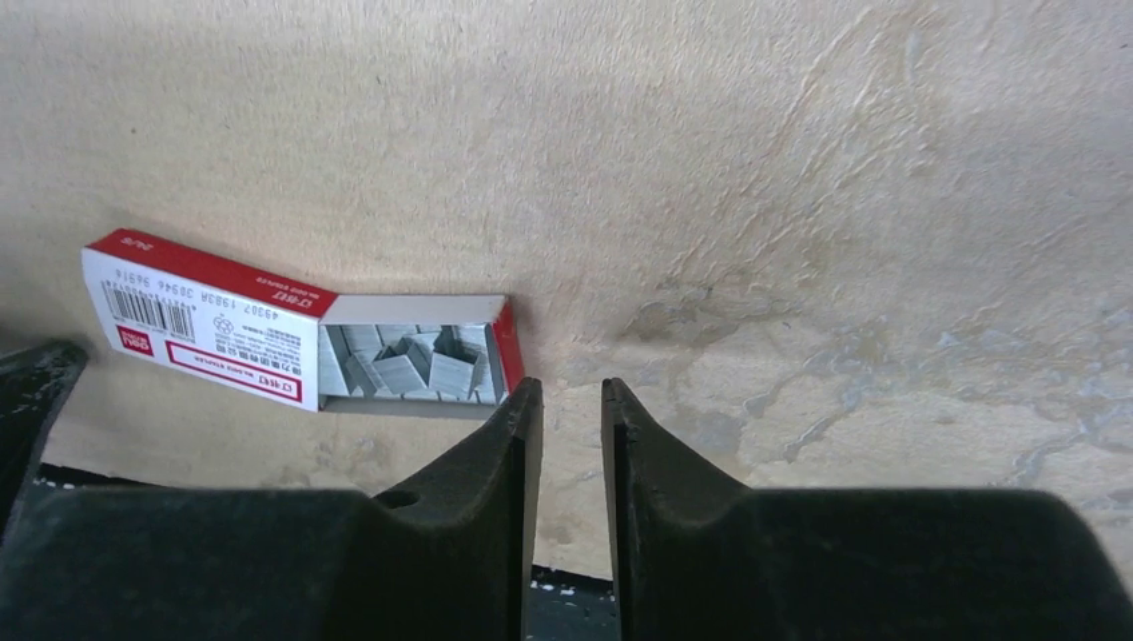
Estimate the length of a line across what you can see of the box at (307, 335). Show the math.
True span ≈ 12.9 cm
Edge pixels: (91, 298), (523, 373)
Span in the image = sqrt((523 - 91)^2 + (373 - 298)^2) = 438 px
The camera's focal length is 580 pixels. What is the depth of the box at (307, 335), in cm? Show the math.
Depth = focal length * true span / span in the image = 580 * 12.9 / 438 = 17.1 cm
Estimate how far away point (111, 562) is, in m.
0.03
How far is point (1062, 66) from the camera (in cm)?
10.9
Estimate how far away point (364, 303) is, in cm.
16.7
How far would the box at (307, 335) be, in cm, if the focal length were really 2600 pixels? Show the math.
Depth = focal length * true span / span in the image = 2600 * 12.9 / 438 = 76.6 cm
